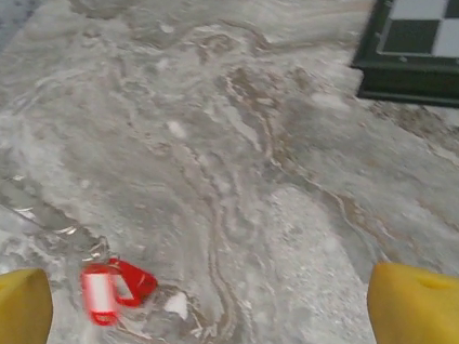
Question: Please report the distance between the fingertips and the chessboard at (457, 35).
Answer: I estimate 32.3 centimeters.

